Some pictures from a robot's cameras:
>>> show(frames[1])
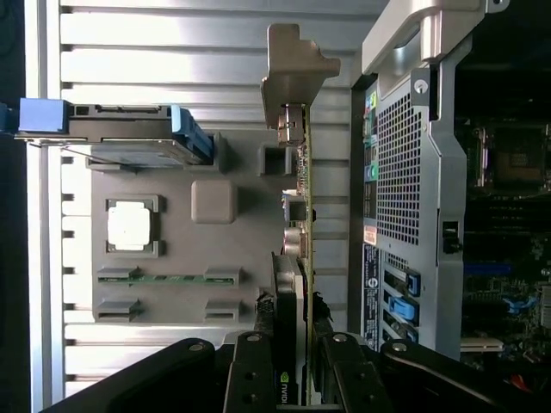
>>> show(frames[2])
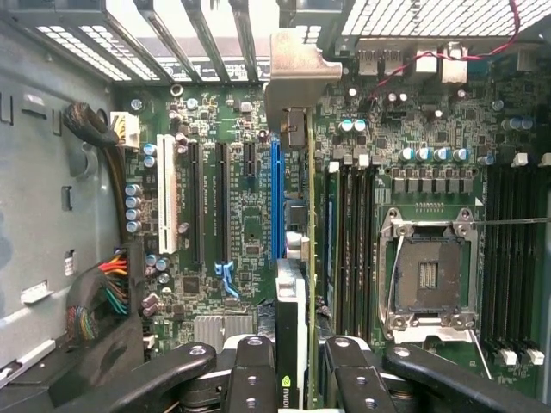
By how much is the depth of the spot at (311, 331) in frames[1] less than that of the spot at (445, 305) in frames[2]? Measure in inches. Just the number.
5
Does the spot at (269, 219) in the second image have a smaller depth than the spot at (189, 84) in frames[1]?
yep
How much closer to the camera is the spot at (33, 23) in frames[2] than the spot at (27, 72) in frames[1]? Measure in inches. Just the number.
8
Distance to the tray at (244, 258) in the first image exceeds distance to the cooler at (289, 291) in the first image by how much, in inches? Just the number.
9
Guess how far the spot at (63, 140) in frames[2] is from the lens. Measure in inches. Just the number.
8
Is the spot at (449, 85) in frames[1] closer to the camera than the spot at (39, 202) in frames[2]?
nope
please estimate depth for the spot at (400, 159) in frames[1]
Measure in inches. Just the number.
10
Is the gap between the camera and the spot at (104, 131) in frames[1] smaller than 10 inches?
yep
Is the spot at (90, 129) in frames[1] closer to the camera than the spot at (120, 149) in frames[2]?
yep
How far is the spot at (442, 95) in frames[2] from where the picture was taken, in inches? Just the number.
10
